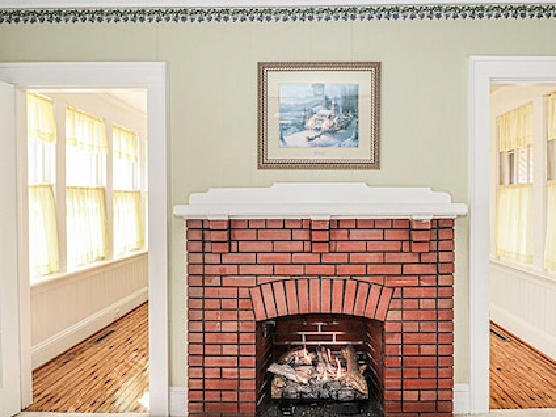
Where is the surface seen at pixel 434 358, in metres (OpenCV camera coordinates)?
(0.88, 0.84, 2.76)

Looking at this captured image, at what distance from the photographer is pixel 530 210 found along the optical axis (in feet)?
14.7

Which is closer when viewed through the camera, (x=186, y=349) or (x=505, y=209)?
(x=186, y=349)

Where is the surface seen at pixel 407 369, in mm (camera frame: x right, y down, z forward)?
(727, 903, 2774)

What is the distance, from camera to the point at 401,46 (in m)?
2.88

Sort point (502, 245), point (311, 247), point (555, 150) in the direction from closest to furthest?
point (311, 247)
point (555, 150)
point (502, 245)

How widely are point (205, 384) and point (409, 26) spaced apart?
2348 millimetres

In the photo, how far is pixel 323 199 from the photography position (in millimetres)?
2802

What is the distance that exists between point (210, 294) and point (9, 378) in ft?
4.07

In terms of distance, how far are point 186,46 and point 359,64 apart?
1008mm

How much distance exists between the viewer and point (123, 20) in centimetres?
300

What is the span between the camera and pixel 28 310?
3.13 meters

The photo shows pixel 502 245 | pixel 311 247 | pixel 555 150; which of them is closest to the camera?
pixel 311 247

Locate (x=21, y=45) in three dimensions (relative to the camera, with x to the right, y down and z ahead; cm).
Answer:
(-150, -95, 306)

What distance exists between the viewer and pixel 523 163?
4.76 metres

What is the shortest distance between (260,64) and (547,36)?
167cm

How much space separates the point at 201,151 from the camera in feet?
9.71

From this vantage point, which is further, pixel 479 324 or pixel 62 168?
pixel 62 168

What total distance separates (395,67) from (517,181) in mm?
2692

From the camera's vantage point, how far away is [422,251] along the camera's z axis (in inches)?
108

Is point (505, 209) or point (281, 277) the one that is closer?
point (281, 277)

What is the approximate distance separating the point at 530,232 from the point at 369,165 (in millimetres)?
2403

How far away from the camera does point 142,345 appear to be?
14.6ft
